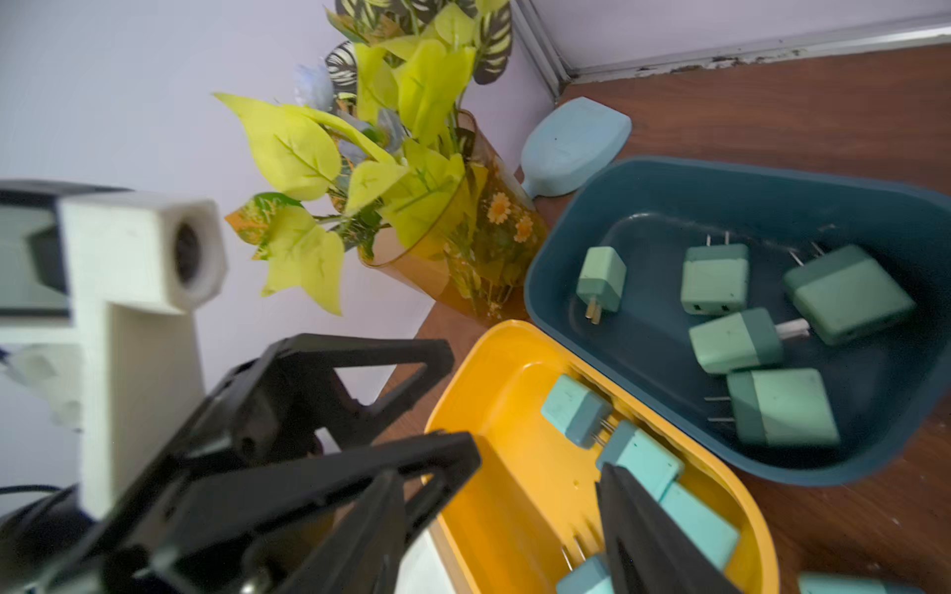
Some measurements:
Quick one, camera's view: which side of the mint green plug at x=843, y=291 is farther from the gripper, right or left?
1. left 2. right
2. right
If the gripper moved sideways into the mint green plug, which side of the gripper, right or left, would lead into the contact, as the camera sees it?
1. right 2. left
1. right
